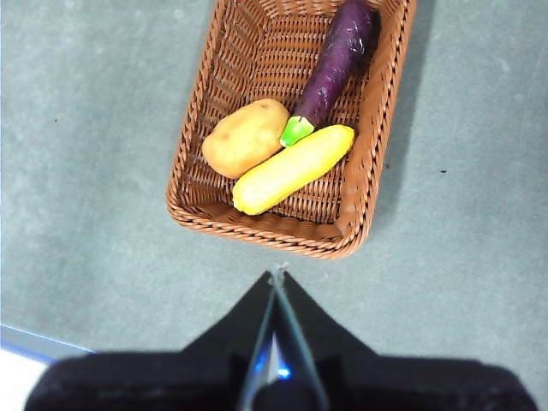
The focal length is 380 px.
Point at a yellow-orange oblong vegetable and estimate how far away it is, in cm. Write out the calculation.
Pixel: (293, 168)
Edges: (234, 205), (353, 131)
Apparent size = √((353 − 234)² + (205 − 131)²) = 140 px
Real size ≈ 13.3 cm
Depth = focal length × real size ÷ apparent size = 380 × 13.3 ÷ 140 = 36.1 cm
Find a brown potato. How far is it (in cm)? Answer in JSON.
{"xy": [246, 136], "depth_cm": 35.1}
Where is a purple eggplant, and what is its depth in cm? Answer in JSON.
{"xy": [336, 62], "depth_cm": 36.2}
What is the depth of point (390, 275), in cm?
37.3
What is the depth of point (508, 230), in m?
0.36
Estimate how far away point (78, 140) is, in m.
0.47
